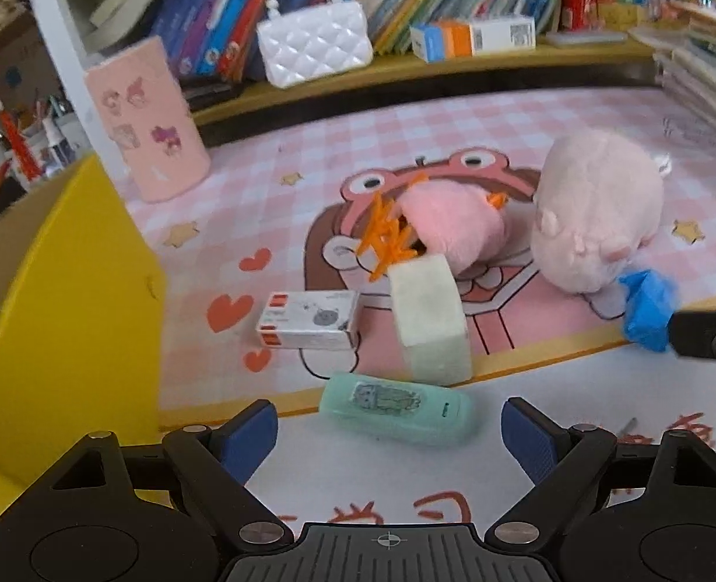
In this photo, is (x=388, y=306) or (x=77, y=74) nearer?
(x=388, y=306)

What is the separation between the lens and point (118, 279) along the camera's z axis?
0.743ft

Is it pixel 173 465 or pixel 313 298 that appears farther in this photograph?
pixel 313 298

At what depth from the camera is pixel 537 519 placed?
60 millimetres

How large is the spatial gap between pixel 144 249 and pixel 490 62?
40.7cm

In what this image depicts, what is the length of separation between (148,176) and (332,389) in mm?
318

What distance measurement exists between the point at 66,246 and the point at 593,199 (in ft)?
0.84

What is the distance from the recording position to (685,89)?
0.35 m

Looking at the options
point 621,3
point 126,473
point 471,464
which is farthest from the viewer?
point 621,3

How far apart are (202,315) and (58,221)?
0.12 meters

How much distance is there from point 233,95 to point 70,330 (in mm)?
404

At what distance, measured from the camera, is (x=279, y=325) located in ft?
0.76

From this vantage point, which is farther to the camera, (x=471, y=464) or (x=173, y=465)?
(x=471, y=464)

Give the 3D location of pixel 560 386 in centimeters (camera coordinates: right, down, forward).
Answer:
(9.4, 4.5, 18.5)

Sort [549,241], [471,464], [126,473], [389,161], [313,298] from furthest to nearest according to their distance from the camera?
1. [389,161]
2. [313,298]
3. [549,241]
4. [471,464]
5. [126,473]

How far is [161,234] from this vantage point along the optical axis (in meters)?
0.36

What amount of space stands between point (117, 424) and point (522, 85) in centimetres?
52.4

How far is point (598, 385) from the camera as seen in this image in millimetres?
180

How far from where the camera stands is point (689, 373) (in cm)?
16.8

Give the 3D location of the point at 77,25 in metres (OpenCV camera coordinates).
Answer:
(-0.358, -0.331, 0.385)

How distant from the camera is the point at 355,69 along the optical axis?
0.45m

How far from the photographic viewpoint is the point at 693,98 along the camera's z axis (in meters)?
0.34

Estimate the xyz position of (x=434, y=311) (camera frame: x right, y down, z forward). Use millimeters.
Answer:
(32, 9, 183)
